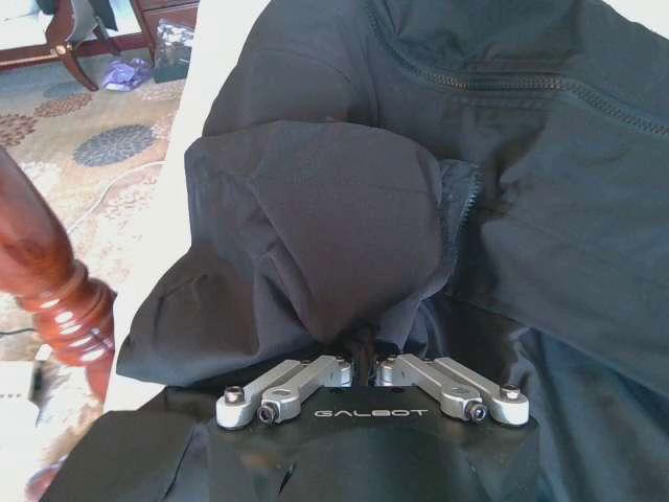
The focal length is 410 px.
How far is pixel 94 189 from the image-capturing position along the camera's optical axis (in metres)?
1.628

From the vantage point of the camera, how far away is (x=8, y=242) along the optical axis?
0.398 metres

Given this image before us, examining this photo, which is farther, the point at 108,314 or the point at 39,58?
the point at 39,58

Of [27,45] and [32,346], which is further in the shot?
[27,45]

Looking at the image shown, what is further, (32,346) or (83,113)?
(83,113)

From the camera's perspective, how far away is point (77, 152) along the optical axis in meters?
1.870

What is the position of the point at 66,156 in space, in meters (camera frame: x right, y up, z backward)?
(-1.229, 0.455, -1.856)

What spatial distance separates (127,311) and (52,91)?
2805 millimetres

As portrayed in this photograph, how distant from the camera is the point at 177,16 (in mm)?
2462

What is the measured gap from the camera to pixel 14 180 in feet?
1.311

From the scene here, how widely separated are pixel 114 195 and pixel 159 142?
391 mm

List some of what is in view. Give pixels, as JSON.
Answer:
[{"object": "coat", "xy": [345, 200]}]

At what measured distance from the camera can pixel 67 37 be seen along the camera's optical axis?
7.298ft

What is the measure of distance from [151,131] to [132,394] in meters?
1.961

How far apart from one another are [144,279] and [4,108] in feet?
9.089

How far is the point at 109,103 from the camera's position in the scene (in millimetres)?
2243

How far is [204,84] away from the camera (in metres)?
0.633

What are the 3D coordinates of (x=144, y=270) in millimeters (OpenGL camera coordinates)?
(-171, -13, -366)
